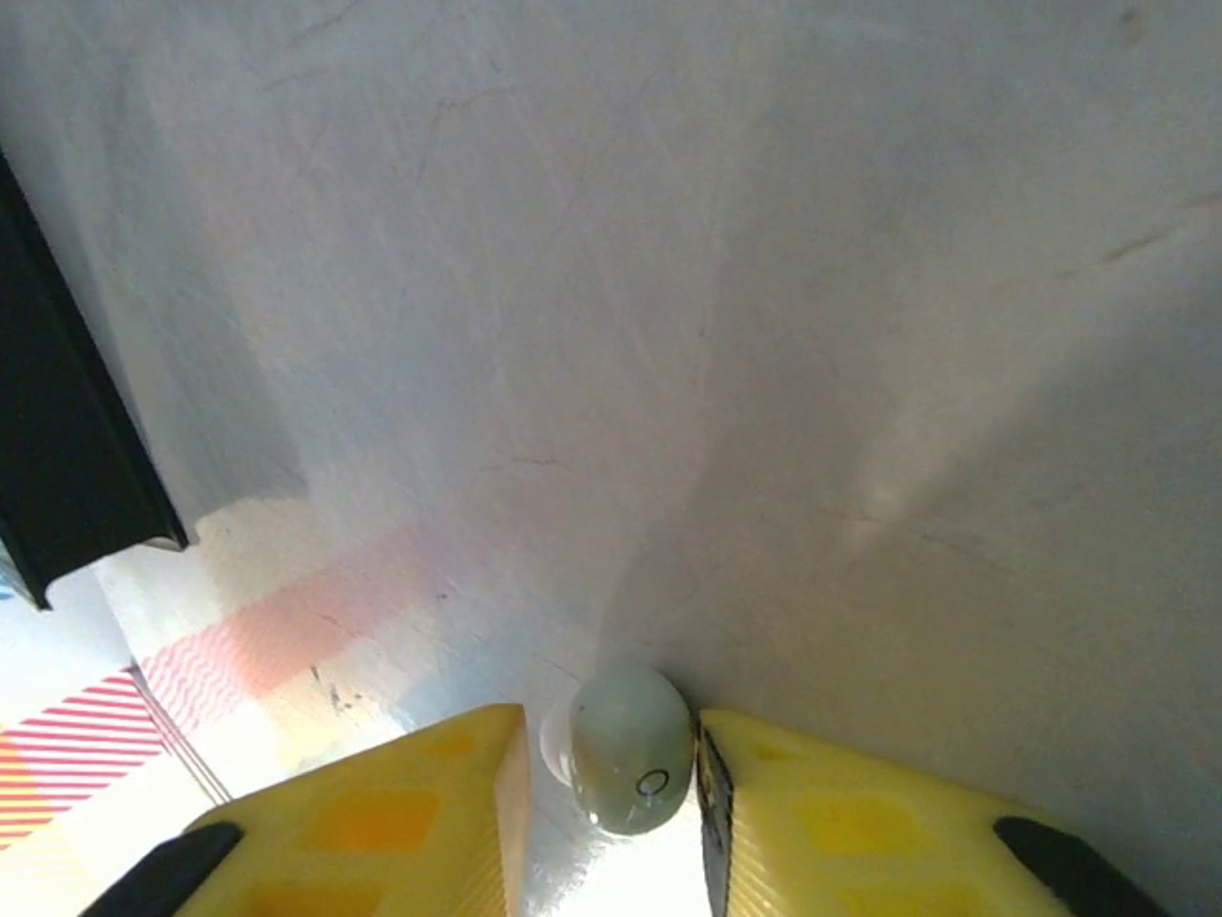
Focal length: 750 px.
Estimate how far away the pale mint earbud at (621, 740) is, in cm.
9.1
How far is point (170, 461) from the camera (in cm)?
22.1
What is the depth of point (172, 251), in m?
0.154
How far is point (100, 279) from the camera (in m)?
0.199
